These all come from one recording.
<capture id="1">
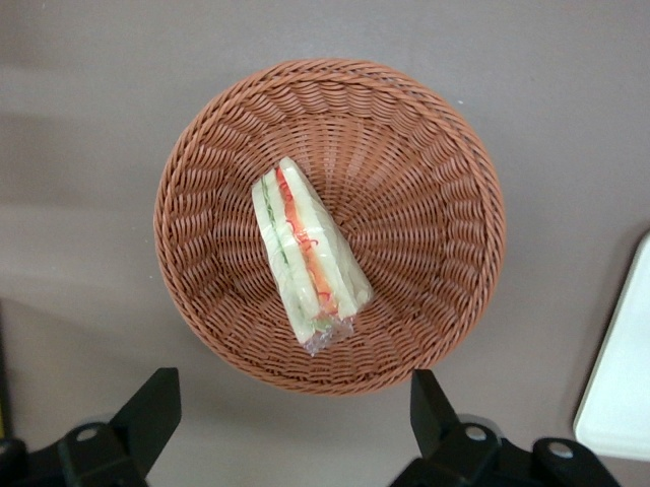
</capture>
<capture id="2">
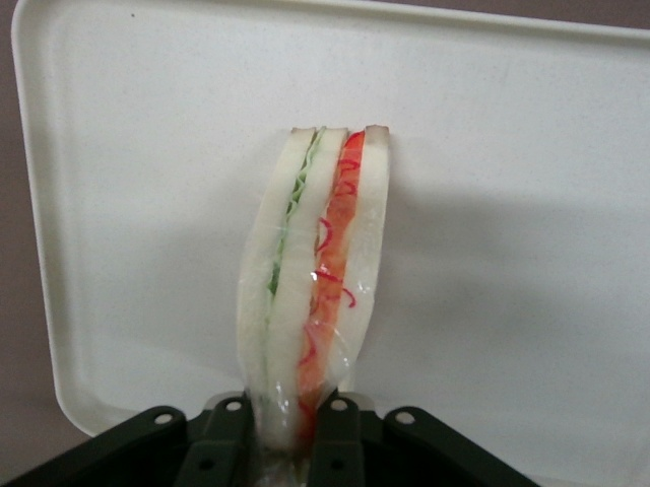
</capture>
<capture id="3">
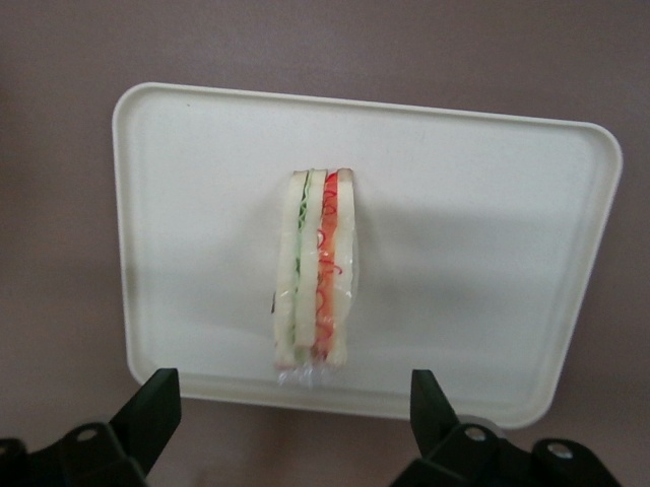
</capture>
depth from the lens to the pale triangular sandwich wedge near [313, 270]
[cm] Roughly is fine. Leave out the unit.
26
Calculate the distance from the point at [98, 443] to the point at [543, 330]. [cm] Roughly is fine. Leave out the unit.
34
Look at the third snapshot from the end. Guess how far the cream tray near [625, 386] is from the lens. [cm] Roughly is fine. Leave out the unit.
41
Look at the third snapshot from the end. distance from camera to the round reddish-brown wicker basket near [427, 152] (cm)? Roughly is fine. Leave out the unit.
34
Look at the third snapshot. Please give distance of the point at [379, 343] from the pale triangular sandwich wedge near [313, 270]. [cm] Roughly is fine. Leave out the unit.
13
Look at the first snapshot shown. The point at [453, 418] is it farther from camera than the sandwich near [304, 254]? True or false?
False.
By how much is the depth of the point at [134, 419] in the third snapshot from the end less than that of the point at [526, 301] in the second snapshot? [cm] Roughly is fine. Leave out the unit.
10
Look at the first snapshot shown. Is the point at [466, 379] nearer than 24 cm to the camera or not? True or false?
False.
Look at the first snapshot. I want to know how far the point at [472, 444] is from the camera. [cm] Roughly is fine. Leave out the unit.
10
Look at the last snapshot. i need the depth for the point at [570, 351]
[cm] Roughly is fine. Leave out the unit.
34
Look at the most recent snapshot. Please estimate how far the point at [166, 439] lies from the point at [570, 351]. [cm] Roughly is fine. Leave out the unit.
34
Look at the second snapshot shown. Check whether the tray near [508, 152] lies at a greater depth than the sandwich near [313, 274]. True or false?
True.
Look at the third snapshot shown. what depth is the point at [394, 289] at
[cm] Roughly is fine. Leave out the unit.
33
